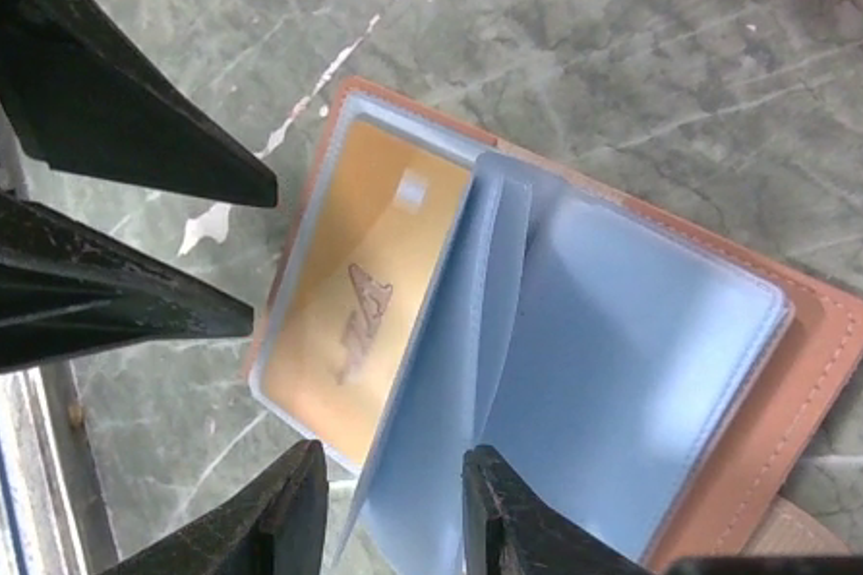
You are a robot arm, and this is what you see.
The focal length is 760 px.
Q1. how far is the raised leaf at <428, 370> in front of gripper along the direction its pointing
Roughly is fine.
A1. ~13 mm.

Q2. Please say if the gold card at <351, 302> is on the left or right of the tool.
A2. Left.

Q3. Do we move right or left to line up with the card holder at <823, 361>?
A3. Right.

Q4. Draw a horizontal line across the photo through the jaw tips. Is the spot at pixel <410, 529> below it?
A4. Yes.

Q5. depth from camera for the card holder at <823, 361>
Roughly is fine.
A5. ~145 mm.

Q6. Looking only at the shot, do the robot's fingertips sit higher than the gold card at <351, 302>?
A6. No.

